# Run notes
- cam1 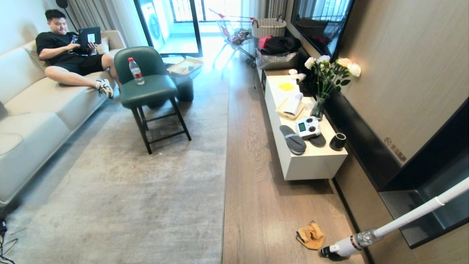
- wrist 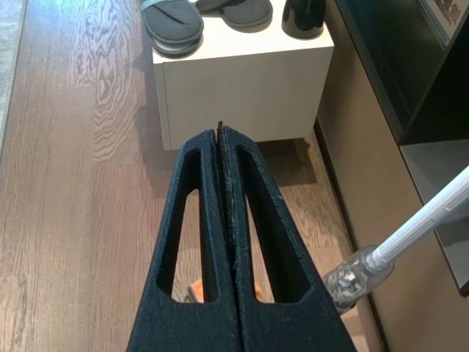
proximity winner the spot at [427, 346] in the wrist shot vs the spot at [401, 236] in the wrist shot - The spot at [401, 236] in the wrist shot.
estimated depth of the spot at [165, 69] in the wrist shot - 1039 mm.
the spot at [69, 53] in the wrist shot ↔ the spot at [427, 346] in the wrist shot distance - 1333 mm.
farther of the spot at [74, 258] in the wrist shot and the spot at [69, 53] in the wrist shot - The spot at [69, 53] in the wrist shot.
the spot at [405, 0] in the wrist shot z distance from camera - 893 mm.
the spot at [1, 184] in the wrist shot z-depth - 1294 mm.
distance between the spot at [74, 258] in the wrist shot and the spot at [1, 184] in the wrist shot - 324 mm.
